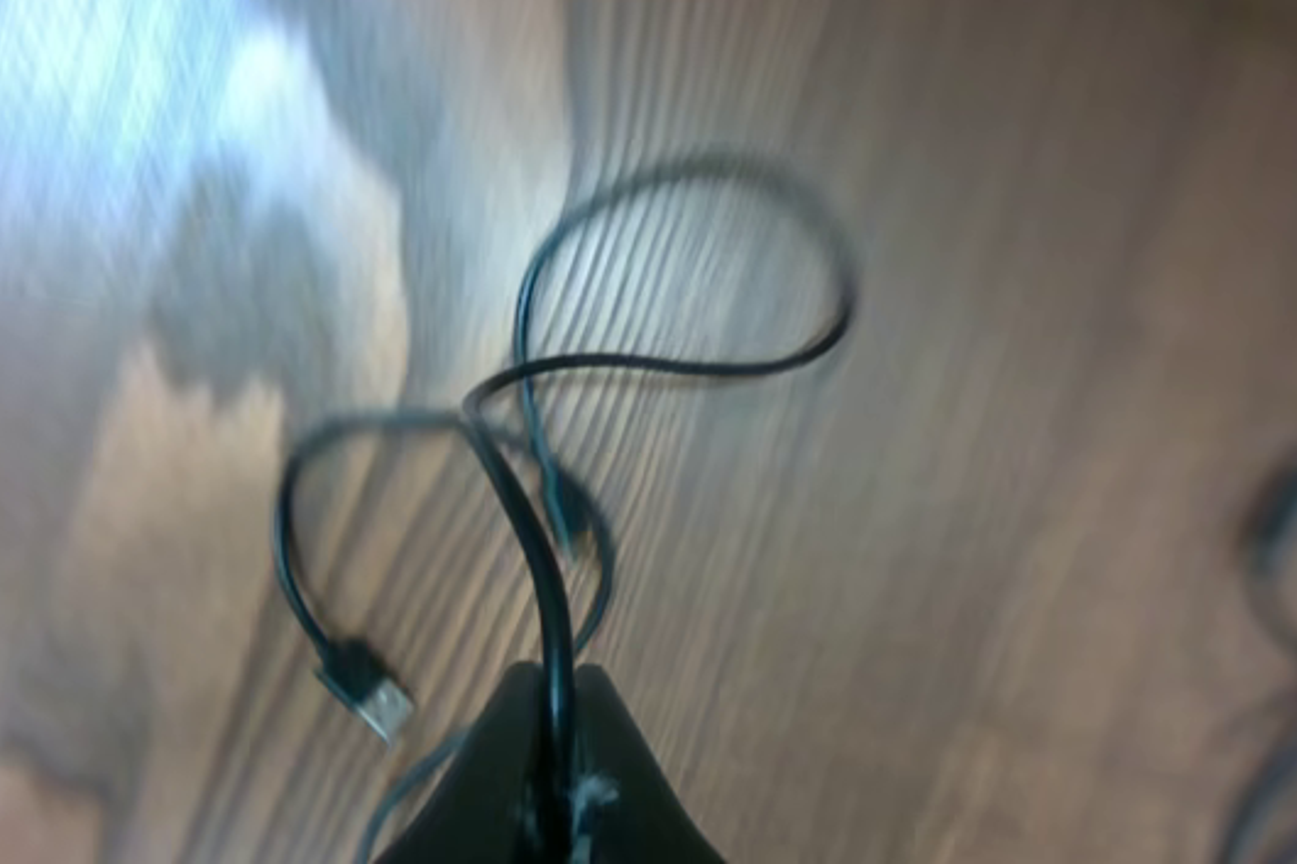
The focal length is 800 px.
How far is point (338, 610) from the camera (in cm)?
23.1
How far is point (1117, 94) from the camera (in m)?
0.247
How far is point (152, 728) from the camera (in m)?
0.228
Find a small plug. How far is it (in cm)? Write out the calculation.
Location: (353, 671)
Edges: (330, 650), (403, 723)
Apparent size = sqrt((403 - 330)^2 + (723 - 650)^2) = 103 px
Real size ≈ 3.1 cm
Distance = focal length * real size / apparent size = 800 * 3.1 / 103 = 24.1 cm
